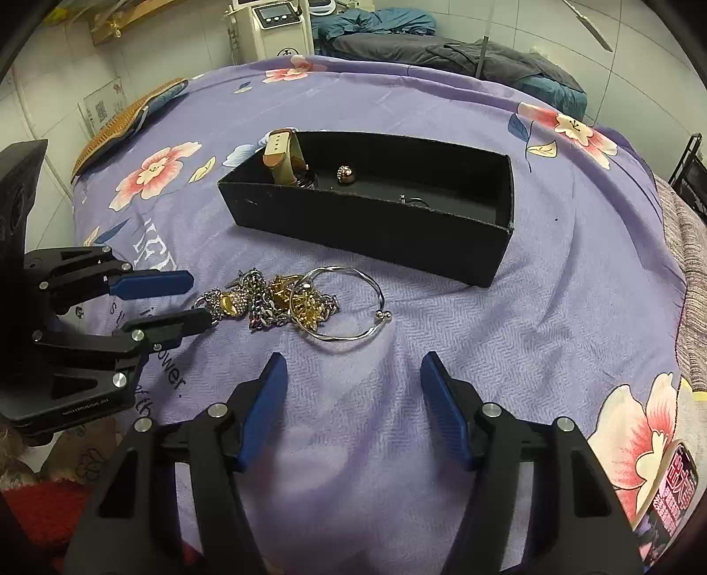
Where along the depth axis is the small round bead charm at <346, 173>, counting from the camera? 21.6 cm
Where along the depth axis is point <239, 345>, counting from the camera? 14.2 cm
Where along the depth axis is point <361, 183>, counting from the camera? 21.8 cm
